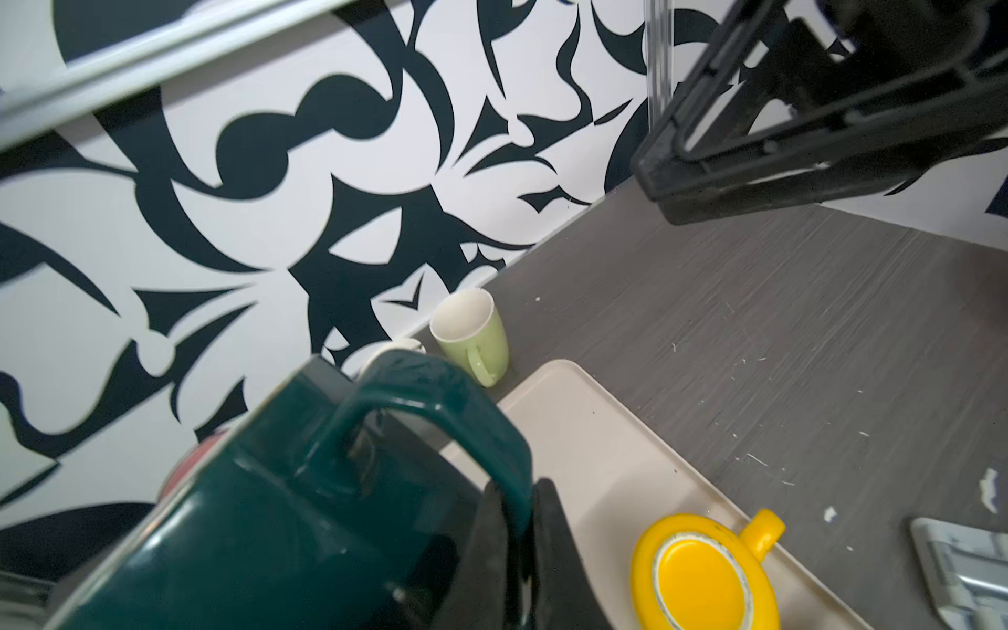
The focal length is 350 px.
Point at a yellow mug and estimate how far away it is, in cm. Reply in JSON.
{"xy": [698, 578], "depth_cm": 21.0}
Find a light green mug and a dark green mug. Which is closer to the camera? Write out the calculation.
Light green mug: at (484, 357), depth ≈ 43.3 cm
Dark green mug: at (313, 528), depth ≈ 7.5 cm
Depths: 7.5 < 43.3
Closer to the camera: dark green mug
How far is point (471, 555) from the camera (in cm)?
6.8
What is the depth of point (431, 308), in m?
0.64
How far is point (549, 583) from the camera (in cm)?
6.2
